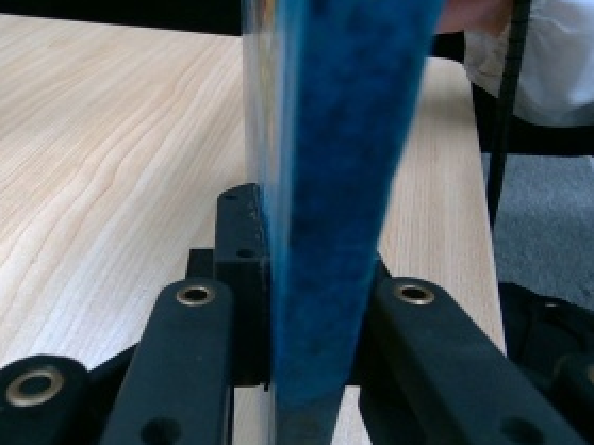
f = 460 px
Measure pixel 111,316 to the blue cover at 337,173, straight line.
A) 19.0 centimetres
B) 44.5 centimetres
C) 29.1 centimetres
D) 68.2 centimetres
A)
I'd like the distance from the camera to pixel 111,316.
A) 39.8 centimetres
B) 20.9 centimetres
C) 11.0 centimetres
D) 75.6 centimetres
B)
Give an estimate of the distance between pixel 9,328 and pixel 167,105.
A) 22.6 centimetres
B) 89.2 centimetres
C) 11.4 centimetres
D) 44.9 centimetres
A)
The blue cover at 337,173 — depth?
A) 5.1 centimetres
B) 7.5 centimetres
C) 3.5 centimetres
D) 10.9 centimetres
A)
Does pixel 105,77 lie beyond 20 centimetres of the camera?
A) Yes
B) No
A)
